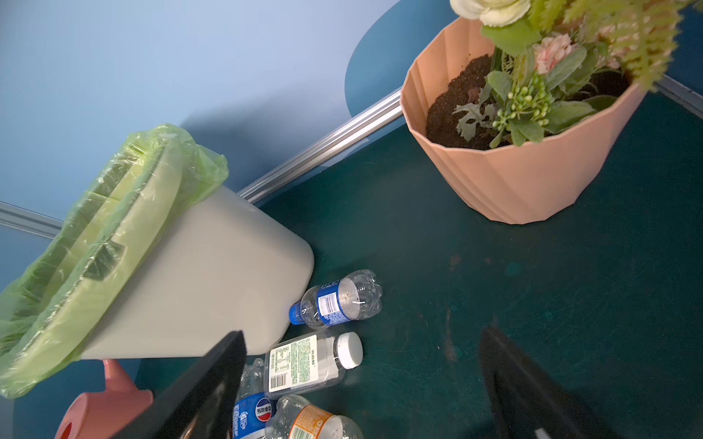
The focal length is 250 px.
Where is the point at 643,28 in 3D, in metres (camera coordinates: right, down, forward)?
(0.198, -0.111, 0.167)

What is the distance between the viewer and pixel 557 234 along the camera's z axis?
0.294m

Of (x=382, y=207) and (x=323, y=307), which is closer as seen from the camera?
(x=323, y=307)

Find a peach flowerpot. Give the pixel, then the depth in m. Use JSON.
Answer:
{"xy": [513, 178], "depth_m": 0.213}

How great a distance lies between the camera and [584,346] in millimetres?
242

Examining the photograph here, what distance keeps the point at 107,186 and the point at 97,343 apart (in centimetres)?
24.9

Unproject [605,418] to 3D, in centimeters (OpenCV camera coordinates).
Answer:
(22.1, 17.9, 21.7)

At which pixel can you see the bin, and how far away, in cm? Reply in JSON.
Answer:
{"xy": [198, 273], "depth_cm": 29.3}

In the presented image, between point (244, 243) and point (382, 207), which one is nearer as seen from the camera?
point (244, 243)

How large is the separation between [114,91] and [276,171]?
0.284 m

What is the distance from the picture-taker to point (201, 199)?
28.3 cm

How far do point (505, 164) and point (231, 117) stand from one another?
18.21 inches

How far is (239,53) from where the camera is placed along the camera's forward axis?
38.7 cm

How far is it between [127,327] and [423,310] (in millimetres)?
337

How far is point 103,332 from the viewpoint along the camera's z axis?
0.772 feet

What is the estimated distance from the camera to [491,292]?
303 millimetres

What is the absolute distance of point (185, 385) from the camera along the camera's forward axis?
6.8 cm

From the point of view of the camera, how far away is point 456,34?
290 millimetres

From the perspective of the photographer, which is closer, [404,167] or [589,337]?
[589,337]
